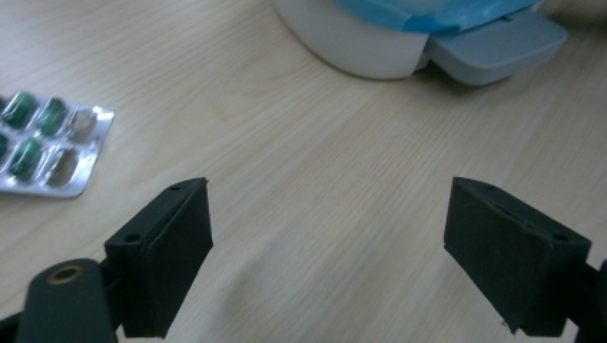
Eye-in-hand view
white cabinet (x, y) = can't see any white cabinet
greater camera distance (the point at <123, 50>, the pack) = the point at <123, 50>
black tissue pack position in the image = not in view
